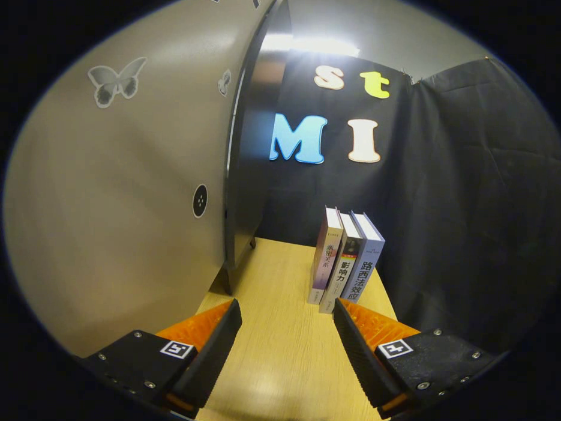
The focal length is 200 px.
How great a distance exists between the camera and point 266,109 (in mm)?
400

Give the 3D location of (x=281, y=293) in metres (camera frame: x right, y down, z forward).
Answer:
(0.002, 0.239, 0.447)

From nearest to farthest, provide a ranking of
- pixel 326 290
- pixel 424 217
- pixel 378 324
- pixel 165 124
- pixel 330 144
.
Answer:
1. pixel 378 324
2. pixel 165 124
3. pixel 326 290
4. pixel 424 217
5. pixel 330 144

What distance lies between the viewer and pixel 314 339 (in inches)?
12.09

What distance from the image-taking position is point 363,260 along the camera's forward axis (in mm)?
301

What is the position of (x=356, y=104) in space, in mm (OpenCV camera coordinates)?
(399, -649, 825)

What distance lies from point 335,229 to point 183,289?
0.273 metres

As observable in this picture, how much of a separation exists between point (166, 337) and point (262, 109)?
1.463ft

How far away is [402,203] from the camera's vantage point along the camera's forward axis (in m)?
0.785

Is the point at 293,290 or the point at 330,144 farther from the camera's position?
the point at 330,144

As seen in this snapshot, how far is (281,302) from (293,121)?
83.8 centimetres

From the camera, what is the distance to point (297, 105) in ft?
2.689

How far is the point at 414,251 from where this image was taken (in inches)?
27.20

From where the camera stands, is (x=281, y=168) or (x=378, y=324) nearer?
(x=378, y=324)

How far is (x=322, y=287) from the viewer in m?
0.389

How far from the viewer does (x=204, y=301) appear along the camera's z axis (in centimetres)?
39.3

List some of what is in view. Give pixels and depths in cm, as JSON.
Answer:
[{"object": "round dark knob", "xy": [200, 200], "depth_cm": 22.0}, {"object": "table", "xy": [281, 357], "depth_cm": 25.9}]

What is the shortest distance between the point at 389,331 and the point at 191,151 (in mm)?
239
